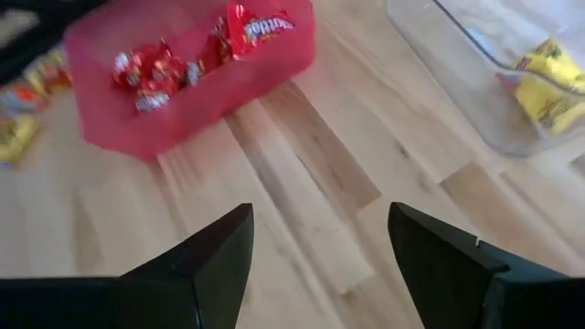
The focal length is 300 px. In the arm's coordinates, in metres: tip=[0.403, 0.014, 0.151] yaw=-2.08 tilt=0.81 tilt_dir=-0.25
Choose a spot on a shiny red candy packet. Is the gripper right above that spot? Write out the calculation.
Shiny red candy packet: pixel (252, 30)
Where the gripper would land: (359, 259)
Error right in the image ≈ -0.095 m
Error up in the image ≈ 0.245 m
Image right, in the arm's axes = (cos(yaw), sin(yaw)) = (cos(-2.08), sin(-2.08)) = (-0.487, -0.873)
Image up, in the arm's axes = (-sin(yaw), cos(yaw)) = (0.873, -0.487)
Move = error right × image right + error up × image up = -0.095 × (-0.487, -0.873) + 0.245 × (0.873, -0.487) = (0.260, -0.036) m
Goal = tip + move = (0.403, 0.014) + (0.260, -0.036) = (0.663, -0.022) m
Distance to move = √(0.260² + (-0.036)²) = 0.262 m
Lined up (within 0.02 m)? 0.262 ≥ 0.02, so no
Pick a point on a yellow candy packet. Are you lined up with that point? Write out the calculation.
Yellow candy packet: pixel (553, 108)
Where the gripper would land: (359, 259)
Error right in the image ≈ 0.164 m
Error up in the image ≈ 0.110 m
Image right, in the arm's axes = (cos(yaw), sin(yaw)) = (cos(-2.08), sin(-2.08)) = (-0.487, -0.873)
Image up, in the arm's axes = (-sin(yaw), cos(yaw)) = (0.873, -0.487)
Move = error right × image right + error up × image up = 0.164 × (-0.487, -0.873) + 0.110 × (0.873, -0.487) = (0.016, -0.197) m
Goal = tip + move = (0.403, 0.014) + (0.016, -0.197) = (0.419, -0.183) m
Distance to move = √(0.016² + (-0.197)²) = 0.198 m
Lined up (within 0.02 m)? 0.198 ≥ 0.02, so no
